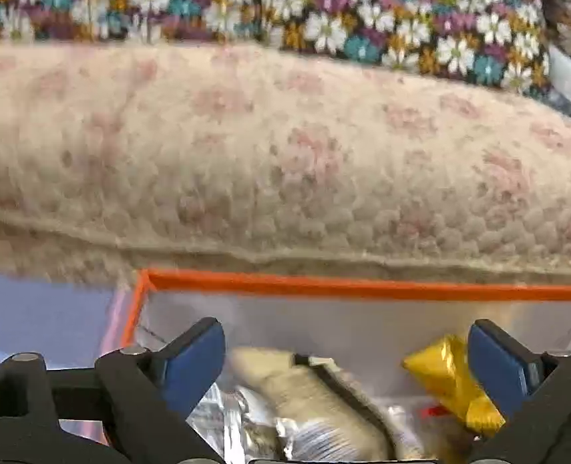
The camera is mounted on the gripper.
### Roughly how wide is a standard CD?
A standard CD is about 12 cm in diameter.

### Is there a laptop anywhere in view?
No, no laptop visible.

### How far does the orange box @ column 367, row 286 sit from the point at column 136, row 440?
A string stretched from the point at column 136, row 440 to the orange box @ column 367, row 286 would measure 20.5 centimeters.

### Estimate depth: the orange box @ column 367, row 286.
From the look of it, the orange box @ column 367, row 286 is 26.4 centimeters from the camera.

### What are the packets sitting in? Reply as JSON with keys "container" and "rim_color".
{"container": "open bin or box", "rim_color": "orange"}

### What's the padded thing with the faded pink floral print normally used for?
It looks like a mattress or thick bedding, which is normally used for sleeping or lying on.

